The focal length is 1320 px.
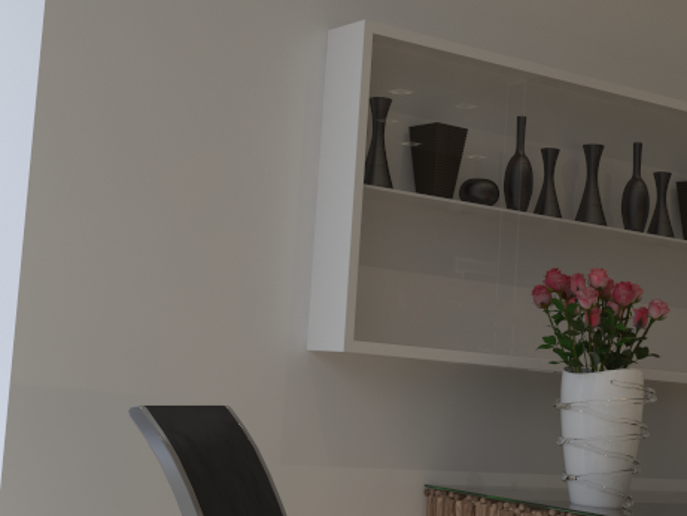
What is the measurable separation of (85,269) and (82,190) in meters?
0.20

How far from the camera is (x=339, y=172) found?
3707 millimetres

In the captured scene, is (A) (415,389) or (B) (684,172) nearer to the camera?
(A) (415,389)

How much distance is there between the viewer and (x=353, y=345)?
3.63m

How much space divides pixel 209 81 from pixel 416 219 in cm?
71

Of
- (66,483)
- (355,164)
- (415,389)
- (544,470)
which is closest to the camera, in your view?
(66,483)

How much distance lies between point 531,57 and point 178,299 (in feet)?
5.01

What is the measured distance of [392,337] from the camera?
146 inches

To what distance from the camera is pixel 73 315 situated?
10.8 feet

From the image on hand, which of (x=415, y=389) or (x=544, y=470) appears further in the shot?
(x=544, y=470)

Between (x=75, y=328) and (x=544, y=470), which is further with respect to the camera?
(x=544, y=470)

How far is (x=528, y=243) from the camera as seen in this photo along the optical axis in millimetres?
4041

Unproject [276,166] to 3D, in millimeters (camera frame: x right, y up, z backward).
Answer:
(-188, 257, -3697)

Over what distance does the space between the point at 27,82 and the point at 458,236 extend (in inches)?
52.1

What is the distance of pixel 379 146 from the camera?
3705mm

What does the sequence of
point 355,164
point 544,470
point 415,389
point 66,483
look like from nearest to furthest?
1. point 66,483
2. point 355,164
3. point 415,389
4. point 544,470

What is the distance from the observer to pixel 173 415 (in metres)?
2.82

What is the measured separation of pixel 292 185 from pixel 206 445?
105 cm

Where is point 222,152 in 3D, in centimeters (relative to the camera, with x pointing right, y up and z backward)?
(-33, 29, -359)

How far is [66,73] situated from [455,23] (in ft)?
4.44

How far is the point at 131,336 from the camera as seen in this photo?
11.2 feet

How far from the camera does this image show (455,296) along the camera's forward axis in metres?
3.86

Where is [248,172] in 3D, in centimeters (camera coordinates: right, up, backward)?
(-26, 24, -364)
